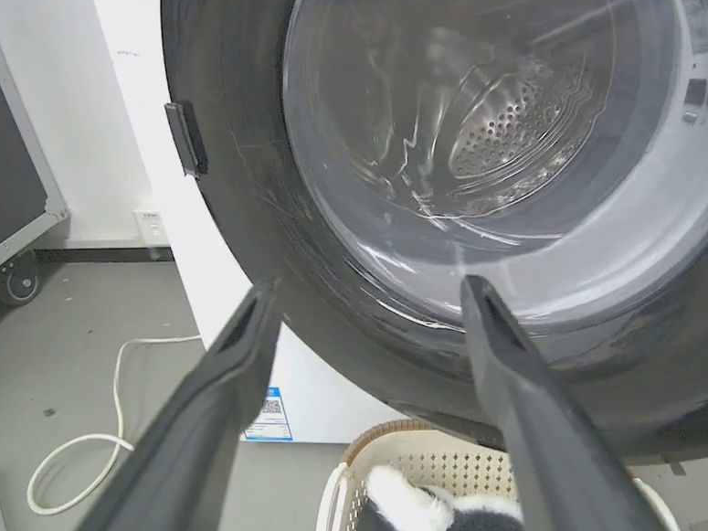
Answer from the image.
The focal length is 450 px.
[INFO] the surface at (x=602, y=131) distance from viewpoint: 15.1 inches
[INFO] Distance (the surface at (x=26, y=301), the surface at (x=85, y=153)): 14.8 inches
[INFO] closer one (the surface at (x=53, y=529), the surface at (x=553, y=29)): the surface at (x=553, y=29)
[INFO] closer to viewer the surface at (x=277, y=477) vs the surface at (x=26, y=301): the surface at (x=277, y=477)
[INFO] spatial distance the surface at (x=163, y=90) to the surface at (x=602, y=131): 15.1 inches
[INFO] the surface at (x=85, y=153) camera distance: 41.0 inches
